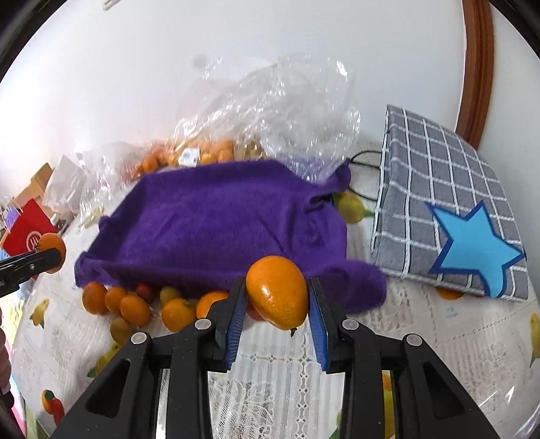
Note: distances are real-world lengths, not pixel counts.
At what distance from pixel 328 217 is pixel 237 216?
0.118 m

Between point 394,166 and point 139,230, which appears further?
point 139,230

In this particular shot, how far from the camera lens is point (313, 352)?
149mm

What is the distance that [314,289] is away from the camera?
3.93 inches

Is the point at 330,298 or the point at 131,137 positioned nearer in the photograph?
the point at 330,298

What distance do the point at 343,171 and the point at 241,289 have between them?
0.239 m

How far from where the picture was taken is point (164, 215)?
12.07 inches

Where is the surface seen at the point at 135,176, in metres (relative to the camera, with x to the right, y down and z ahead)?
(-0.306, -0.101, 0.417)

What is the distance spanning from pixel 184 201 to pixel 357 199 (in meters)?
0.262

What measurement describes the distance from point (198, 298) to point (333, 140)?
0.261 m

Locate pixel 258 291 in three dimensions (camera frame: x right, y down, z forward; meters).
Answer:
(-0.006, 0.034, 0.100)

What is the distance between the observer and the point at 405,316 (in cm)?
15.3

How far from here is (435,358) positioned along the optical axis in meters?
0.045

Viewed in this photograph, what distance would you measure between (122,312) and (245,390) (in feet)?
0.466

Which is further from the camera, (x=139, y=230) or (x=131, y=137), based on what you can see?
(x=131, y=137)

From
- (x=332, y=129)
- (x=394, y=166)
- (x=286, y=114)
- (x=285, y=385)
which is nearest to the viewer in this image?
(x=285, y=385)

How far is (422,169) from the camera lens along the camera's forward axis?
25.2 centimetres

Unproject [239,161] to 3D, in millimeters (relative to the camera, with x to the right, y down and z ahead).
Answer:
(-47, -91, 329)

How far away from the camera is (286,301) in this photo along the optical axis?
0.095 metres

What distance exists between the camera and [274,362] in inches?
5.82

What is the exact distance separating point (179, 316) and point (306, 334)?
11.1 centimetres

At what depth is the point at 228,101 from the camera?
15.54 inches

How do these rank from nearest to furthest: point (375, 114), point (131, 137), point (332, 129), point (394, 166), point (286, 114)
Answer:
point (394, 166) < point (332, 129) < point (286, 114) < point (375, 114) < point (131, 137)
